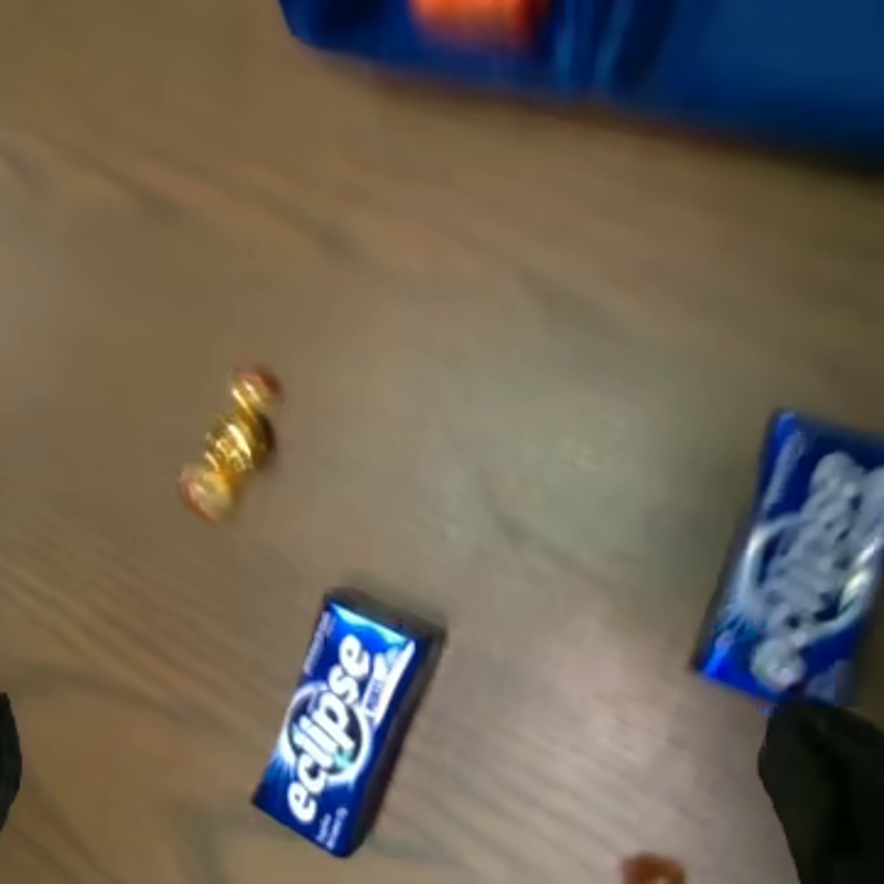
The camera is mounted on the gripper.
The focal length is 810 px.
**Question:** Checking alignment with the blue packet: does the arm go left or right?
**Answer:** left

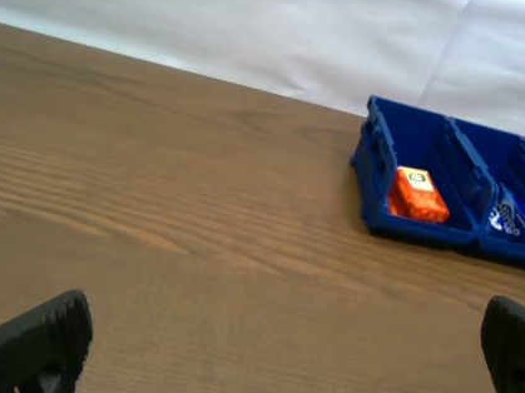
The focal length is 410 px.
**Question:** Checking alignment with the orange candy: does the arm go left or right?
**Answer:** right

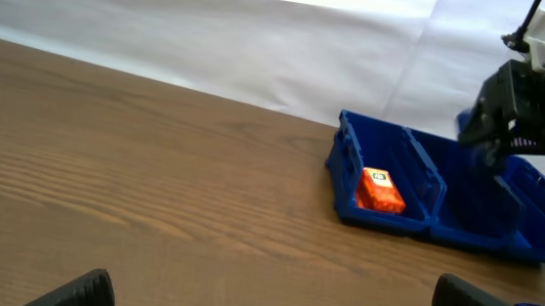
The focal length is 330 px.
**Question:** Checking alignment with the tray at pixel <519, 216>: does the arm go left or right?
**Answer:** right

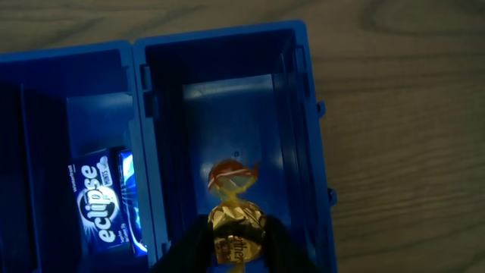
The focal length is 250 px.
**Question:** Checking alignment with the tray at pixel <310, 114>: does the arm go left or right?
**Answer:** right

